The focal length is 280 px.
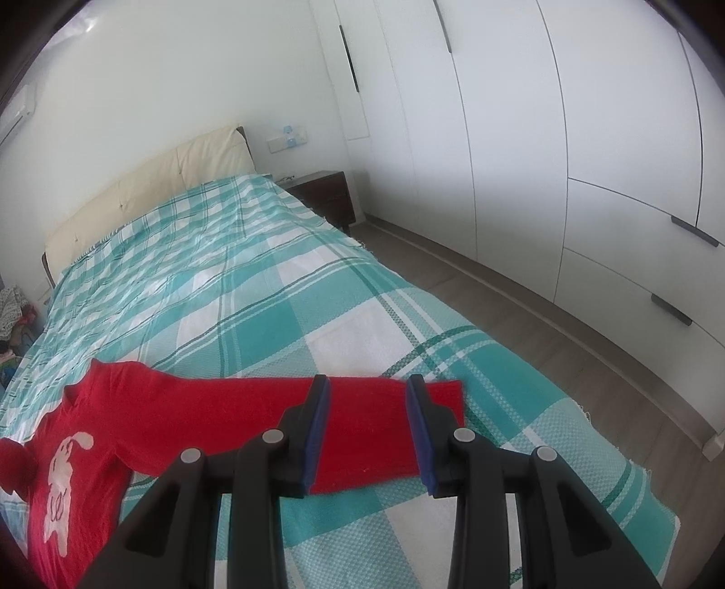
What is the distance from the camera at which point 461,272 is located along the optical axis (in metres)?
1.19

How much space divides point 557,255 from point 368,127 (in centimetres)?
120.7

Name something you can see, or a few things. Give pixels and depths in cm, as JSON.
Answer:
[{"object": "wooden floor", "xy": [567, 354], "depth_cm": 71.0}, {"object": "dark nightstand", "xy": [326, 190], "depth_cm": 141.9}, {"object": "cream headboard", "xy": [150, 190], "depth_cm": 109.4}]

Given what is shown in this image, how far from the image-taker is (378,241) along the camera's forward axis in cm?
162.6

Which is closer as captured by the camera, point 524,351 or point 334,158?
point 524,351

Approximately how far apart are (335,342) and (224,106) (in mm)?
1804

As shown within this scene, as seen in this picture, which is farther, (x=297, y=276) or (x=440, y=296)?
(x=440, y=296)

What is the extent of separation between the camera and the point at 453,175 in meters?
0.95

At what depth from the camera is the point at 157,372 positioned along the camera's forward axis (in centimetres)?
26.3

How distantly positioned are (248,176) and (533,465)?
1.54 meters

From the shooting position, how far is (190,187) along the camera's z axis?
1.20m

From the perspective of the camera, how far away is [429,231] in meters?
1.30

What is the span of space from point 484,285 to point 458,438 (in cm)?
111.1

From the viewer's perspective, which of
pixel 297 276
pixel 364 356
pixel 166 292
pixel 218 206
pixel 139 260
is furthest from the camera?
pixel 218 206

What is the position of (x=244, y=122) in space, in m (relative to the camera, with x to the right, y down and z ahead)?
(-0.754, -1.169, 1.302)

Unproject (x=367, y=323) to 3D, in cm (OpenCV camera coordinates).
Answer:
(0.0, 1.0, 24.5)

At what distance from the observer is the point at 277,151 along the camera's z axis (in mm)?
1497

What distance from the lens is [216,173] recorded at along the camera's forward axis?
48.96 inches
